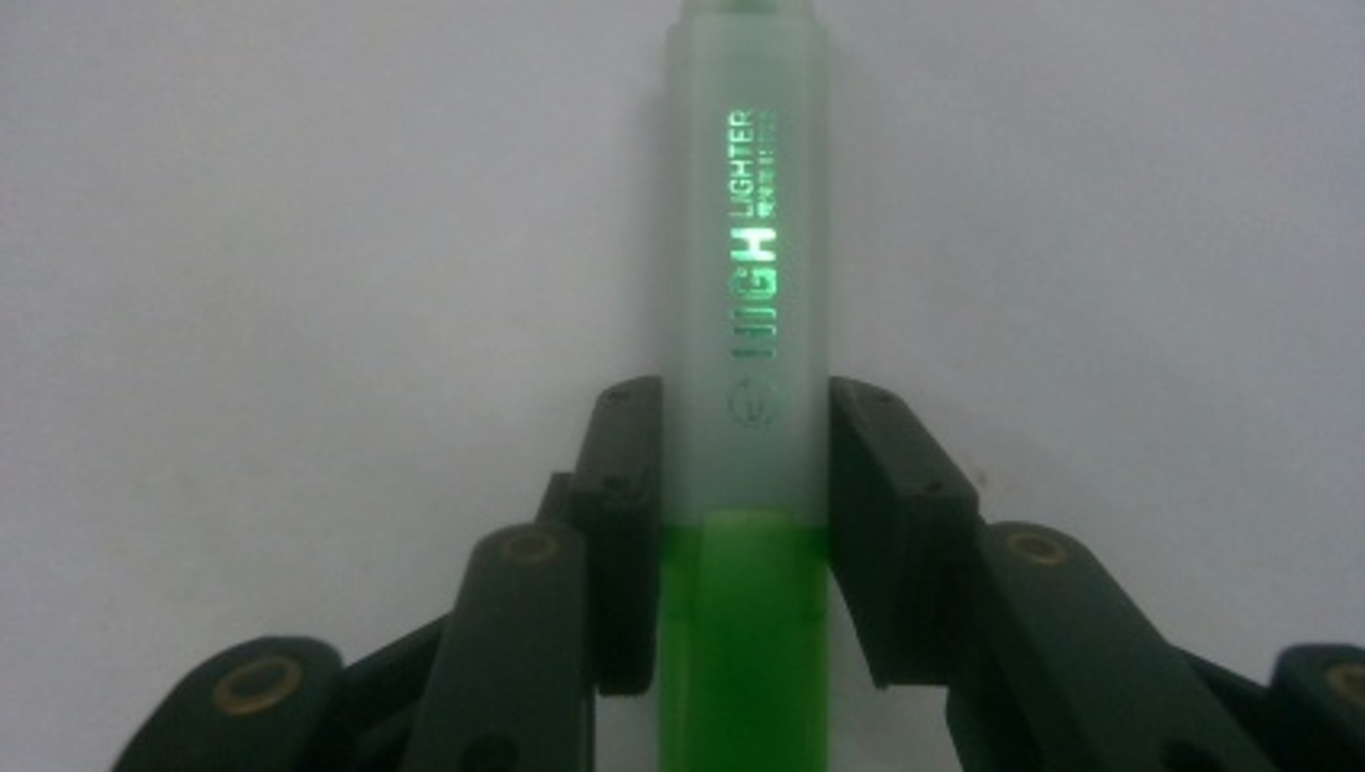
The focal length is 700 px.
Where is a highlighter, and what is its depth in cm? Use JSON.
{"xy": [745, 371], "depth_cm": 8.3}
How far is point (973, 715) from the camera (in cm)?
6.5
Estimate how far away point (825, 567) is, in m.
0.082
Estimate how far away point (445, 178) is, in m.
0.119
